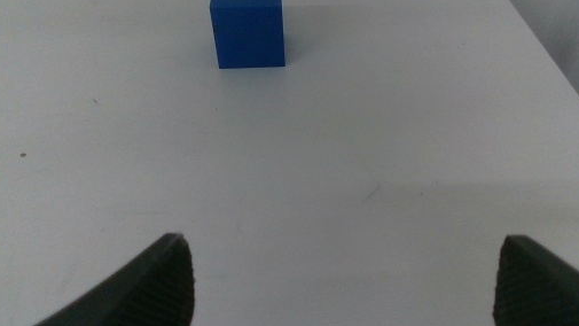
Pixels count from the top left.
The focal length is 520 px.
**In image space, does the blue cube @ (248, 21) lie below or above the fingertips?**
above

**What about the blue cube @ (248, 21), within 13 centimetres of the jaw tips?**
nope

